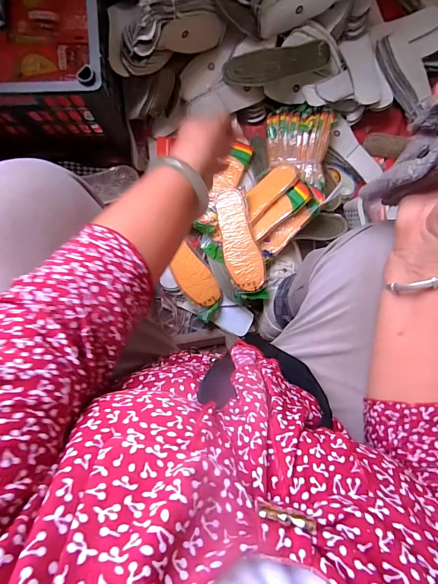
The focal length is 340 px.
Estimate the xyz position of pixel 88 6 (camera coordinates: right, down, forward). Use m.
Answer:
(-0.192, -0.421, 0.498)

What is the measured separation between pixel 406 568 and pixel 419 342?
17.2 centimetres

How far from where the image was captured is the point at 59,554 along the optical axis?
5.24 inches

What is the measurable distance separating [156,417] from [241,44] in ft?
2.571

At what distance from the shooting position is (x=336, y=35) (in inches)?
29.32

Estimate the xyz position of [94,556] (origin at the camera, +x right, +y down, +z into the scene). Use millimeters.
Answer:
(-51, 107, 137)

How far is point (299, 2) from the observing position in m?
0.666

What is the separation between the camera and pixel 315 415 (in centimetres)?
29.7

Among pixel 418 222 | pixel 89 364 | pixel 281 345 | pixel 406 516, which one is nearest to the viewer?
pixel 406 516

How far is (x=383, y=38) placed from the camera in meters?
0.766

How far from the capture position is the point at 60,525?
5.62 inches

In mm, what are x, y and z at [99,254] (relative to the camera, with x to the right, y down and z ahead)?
(-94, -29, 267)

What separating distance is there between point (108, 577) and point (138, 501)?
0.033m

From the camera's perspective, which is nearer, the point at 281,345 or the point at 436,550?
the point at 436,550

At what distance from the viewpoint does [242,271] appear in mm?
682

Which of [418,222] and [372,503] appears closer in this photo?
[372,503]

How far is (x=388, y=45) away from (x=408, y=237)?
732 millimetres

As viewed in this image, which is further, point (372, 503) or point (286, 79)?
point (286, 79)

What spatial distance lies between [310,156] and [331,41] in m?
0.265

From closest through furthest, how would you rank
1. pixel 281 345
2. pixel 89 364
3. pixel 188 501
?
pixel 188 501, pixel 89 364, pixel 281 345

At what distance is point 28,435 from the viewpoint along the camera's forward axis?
173 millimetres

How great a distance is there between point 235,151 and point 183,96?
0.155m

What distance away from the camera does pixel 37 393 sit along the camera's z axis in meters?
0.192
